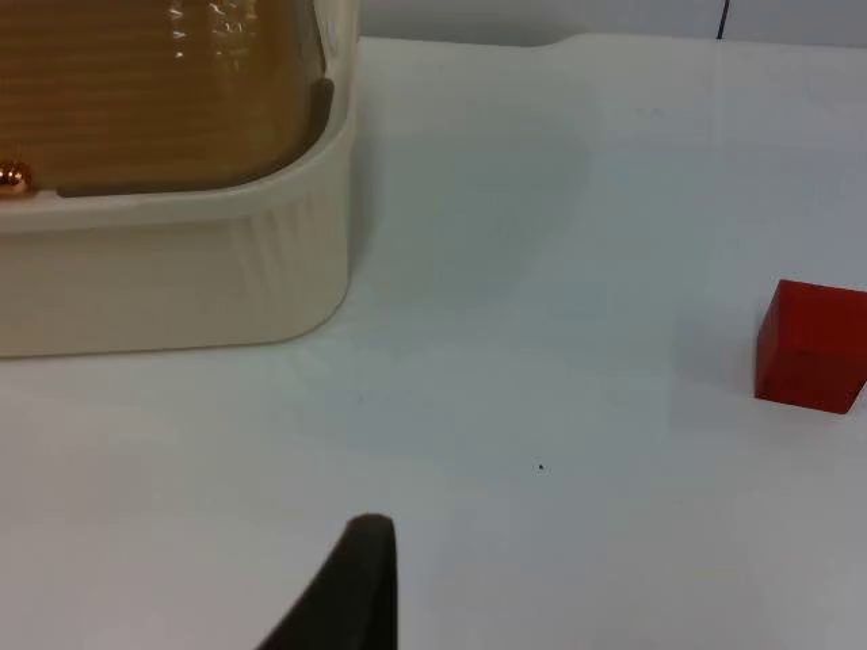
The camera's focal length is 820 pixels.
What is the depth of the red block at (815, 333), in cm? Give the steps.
True size ≈ 6.7 cm
Edge pixels: (805, 406), (822, 285)
Size in pixels = √((822 - 805)² + (406 - 285)²) = 122 px
Depth = focal length × true size / size in pixels = 820 × 6.7 / 122 = 45.0 cm
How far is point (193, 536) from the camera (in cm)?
42.4
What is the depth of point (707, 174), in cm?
59.7
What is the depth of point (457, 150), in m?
0.627
